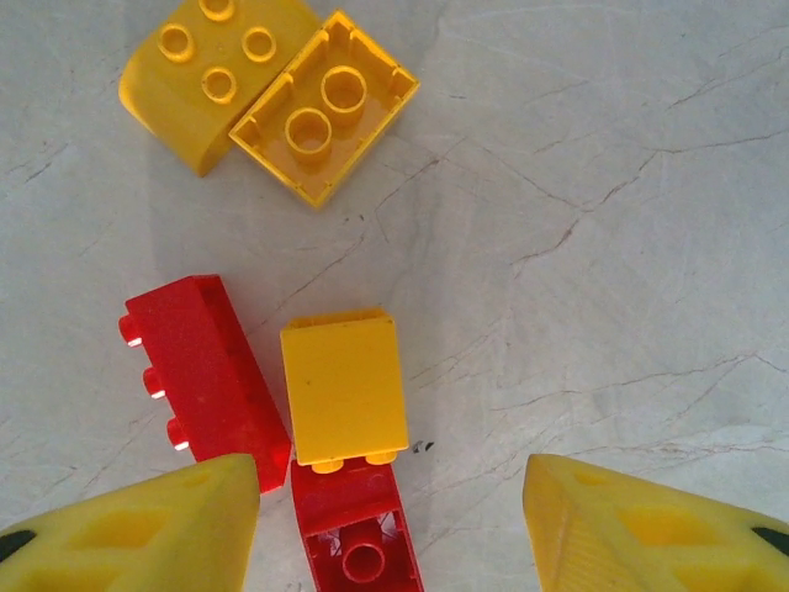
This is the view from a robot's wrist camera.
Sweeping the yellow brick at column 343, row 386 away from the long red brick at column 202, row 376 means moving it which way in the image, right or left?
right
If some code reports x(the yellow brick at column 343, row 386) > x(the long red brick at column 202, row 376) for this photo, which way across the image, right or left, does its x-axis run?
right
